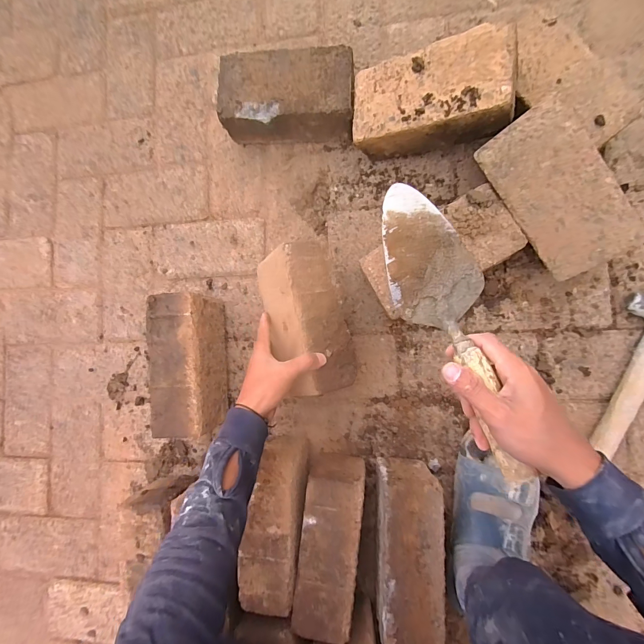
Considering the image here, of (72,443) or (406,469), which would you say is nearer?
(406,469)

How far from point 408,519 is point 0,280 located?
86.1 cm

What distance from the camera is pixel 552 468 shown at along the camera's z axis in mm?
264

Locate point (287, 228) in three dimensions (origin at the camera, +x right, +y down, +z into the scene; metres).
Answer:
(-0.060, -0.163, 0.584)

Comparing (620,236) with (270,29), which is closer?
(620,236)

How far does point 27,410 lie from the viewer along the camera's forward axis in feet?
2.140

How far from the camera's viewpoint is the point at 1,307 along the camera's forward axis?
0.671m

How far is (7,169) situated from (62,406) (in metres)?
0.496

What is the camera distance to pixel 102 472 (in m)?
0.618

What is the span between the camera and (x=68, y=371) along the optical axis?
641 millimetres

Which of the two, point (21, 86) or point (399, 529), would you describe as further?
point (21, 86)

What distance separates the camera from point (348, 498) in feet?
1.430

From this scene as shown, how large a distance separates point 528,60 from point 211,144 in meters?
0.513

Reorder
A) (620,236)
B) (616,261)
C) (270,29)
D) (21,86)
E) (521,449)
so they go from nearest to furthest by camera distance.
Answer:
(521,449)
(620,236)
(616,261)
(270,29)
(21,86)

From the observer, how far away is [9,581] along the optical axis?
640mm

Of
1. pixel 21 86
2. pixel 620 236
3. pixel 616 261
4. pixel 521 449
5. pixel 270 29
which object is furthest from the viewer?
pixel 21 86

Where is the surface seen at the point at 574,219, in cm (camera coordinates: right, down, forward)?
(31.6, -12.9, 42.0)

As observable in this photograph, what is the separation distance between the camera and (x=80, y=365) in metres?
0.637

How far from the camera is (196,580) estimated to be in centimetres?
28.5

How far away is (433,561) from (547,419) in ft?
0.881

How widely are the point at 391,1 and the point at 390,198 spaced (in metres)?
0.489

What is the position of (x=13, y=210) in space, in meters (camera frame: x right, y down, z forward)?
(-0.627, -0.228, 0.681)

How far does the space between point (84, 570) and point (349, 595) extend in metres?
0.508
